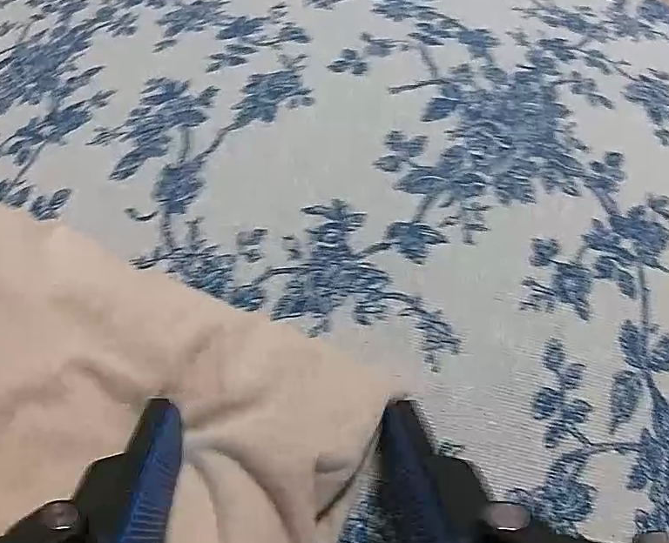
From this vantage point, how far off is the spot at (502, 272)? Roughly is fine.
15 centimetres
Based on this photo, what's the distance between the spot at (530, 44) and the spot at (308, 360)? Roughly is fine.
17 centimetres
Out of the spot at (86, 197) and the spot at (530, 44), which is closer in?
the spot at (86, 197)
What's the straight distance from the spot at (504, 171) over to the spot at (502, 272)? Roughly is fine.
4 centimetres
